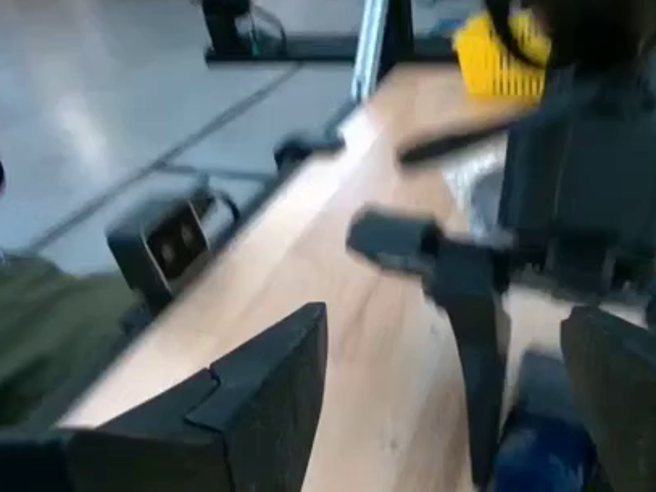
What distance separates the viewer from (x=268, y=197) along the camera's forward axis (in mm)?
411

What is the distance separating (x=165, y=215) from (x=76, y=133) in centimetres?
288.9

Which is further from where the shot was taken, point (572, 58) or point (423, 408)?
point (423, 408)

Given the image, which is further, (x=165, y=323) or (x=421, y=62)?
(x=421, y=62)

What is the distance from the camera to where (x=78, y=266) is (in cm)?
187.1

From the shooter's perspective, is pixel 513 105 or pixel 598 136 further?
pixel 513 105

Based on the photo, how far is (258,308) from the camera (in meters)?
0.31

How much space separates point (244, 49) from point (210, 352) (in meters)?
0.54

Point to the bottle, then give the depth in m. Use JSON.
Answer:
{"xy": [539, 454], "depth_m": 0.179}

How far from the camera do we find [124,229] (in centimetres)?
29.7

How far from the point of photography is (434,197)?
1.229 feet

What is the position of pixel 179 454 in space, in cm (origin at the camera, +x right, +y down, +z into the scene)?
(-1.4, 2.0, 5.2)

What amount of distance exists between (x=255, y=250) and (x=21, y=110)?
352.9cm

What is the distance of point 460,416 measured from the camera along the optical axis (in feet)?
0.74

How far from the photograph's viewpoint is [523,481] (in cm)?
17.5

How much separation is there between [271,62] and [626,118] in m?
0.63

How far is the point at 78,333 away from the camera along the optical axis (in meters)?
0.55

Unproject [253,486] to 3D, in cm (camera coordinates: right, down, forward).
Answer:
(-0.9, 3.1, 7.0)
